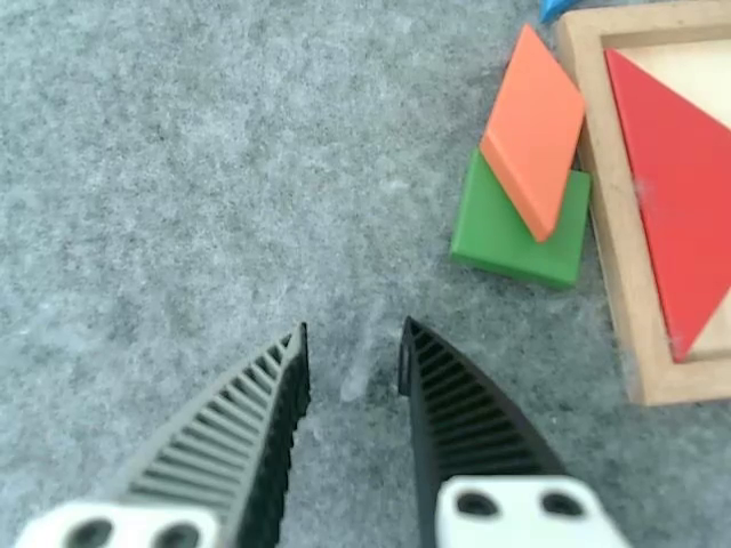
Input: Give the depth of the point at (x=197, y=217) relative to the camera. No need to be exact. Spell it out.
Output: one hundred fifty-eight millimetres
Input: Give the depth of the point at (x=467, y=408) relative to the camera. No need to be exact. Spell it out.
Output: one hundred millimetres
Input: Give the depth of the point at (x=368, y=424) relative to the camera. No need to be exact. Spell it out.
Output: one hundred forty-five millimetres
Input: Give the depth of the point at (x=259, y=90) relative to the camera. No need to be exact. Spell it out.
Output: one hundred sixty-six millimetres
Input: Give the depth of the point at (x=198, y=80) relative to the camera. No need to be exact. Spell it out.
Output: one hundred sixty-six millimetres
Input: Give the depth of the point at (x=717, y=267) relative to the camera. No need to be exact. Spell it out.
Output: one hundred forty-nine millimetres
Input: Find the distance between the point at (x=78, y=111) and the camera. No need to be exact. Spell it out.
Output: one hundred sixty-four millimetres
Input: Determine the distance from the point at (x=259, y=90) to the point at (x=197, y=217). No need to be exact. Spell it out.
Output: forty-six millimetres
